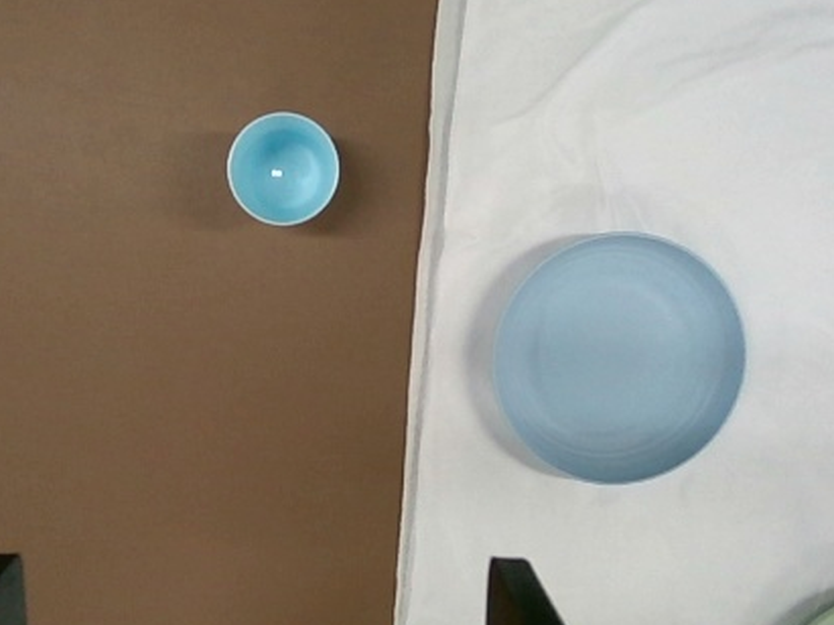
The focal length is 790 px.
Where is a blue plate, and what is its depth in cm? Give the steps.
Pixel: (621, 358)
Edge pixels: (514, 427), (726, 286)
Size in the image = sqrt((726 - 514)^2 + (427 - 286)^2) = 255 px
Actual size ≈ 19.9 cm
Distance = focal length * actual size / size in the image = 790 * 19.9 / 255 = 61.7 cm
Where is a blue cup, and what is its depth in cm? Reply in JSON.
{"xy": [281, 167], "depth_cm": 60.7}
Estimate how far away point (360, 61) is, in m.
0.613
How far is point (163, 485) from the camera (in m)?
0.647
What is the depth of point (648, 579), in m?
0.647
